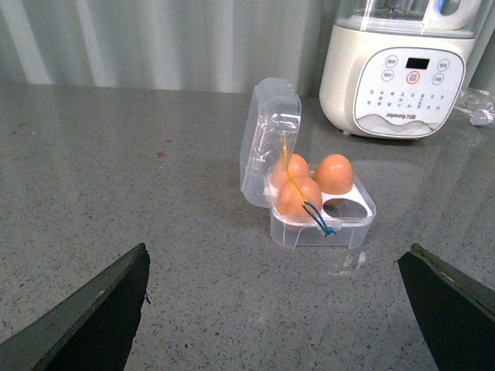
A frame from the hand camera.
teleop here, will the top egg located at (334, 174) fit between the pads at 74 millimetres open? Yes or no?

yes

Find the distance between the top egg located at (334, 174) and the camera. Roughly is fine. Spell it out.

three hundred eleven millimetres

